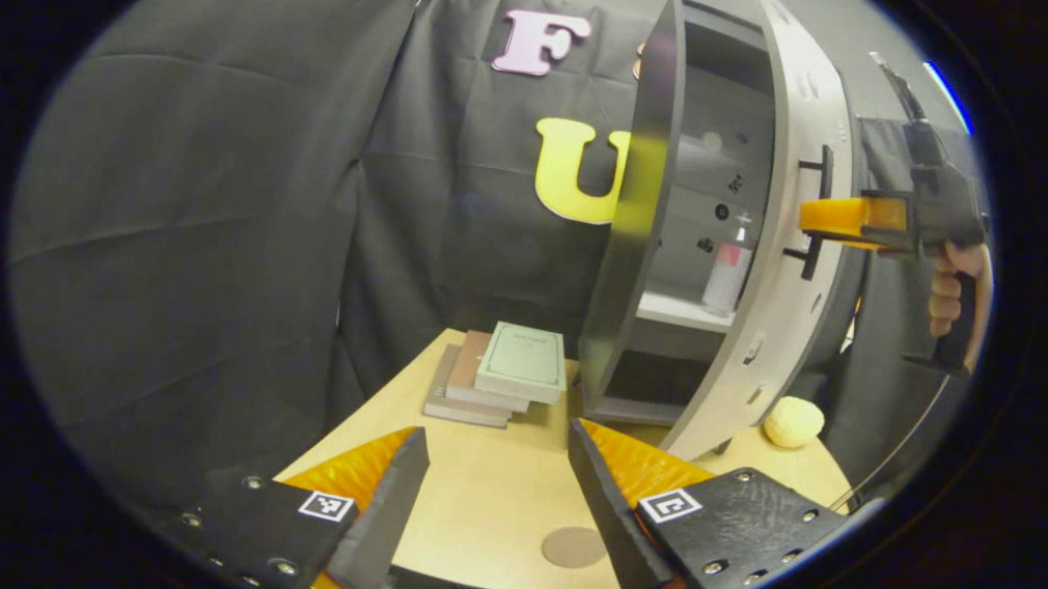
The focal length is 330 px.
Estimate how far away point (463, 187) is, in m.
0.912
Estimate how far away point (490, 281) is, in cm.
94.6
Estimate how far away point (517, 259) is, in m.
0.923
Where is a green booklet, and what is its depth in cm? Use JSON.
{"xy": [521, 371], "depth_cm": 61.8}
